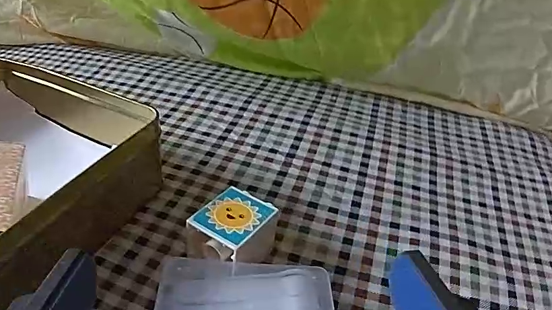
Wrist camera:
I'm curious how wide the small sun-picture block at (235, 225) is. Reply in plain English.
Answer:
The real-world width of the small sun-picture block at (235, 225) is close to 4.5 centimeters.
